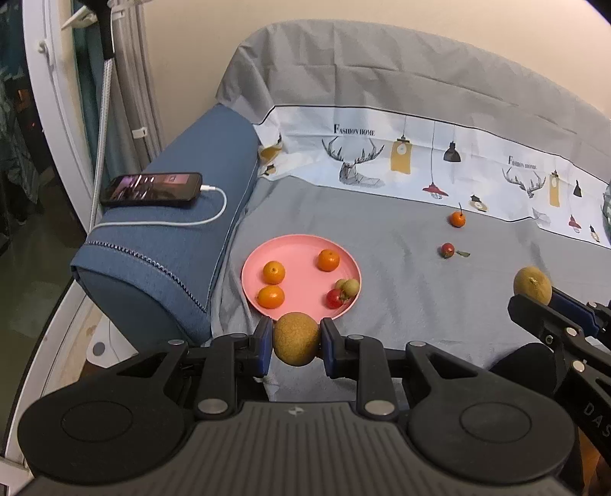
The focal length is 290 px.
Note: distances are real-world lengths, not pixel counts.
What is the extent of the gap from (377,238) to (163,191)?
428mm

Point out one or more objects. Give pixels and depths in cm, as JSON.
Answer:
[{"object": "small red fruit", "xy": [446, 250], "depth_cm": 54.4}, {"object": "grey cover", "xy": [401, 275], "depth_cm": 51.5}, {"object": "phone", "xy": [152, 189], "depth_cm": 39.0}, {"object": "pink plate", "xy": [301, 275], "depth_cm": 50.0}, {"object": "yellowish fruit", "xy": [532, 285], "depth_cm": 12.8}, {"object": "brown russet fruit", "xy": [296, 344], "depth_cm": 11.9}]

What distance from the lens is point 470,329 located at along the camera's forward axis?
1.394 feet

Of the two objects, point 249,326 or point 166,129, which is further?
point 166,129

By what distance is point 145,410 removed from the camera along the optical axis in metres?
0.054

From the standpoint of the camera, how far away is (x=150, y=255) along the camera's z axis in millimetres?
323

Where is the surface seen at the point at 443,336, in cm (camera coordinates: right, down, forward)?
(24.3, 13.7, 41.9)

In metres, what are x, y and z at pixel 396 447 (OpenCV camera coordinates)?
(0.021, 0.041, 0.048)

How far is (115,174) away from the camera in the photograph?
30.61 inches

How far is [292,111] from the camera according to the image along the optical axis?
74.2 cm

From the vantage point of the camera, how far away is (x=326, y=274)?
50.3cm

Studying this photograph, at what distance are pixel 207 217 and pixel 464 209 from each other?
0.652m

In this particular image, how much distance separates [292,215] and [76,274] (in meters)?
0.449

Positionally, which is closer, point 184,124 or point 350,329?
point 350,329

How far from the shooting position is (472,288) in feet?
1.600

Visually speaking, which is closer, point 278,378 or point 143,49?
point 278,378

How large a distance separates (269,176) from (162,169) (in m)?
0.331

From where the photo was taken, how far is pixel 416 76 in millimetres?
657
